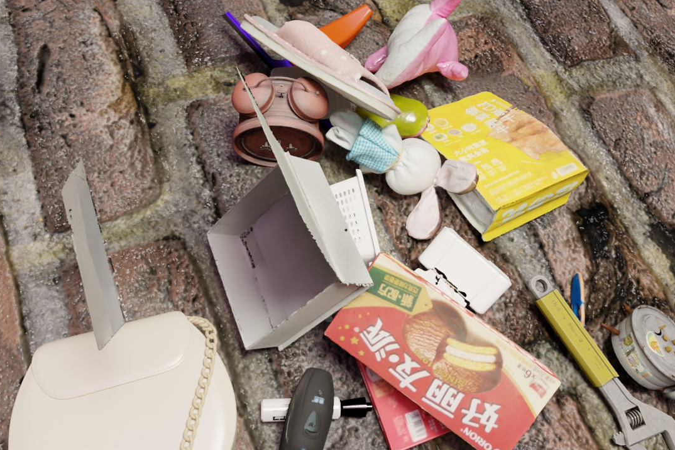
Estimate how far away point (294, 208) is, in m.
0.490
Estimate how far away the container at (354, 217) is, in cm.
73.8
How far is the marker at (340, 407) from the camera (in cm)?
65.7
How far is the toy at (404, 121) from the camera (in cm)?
82.6
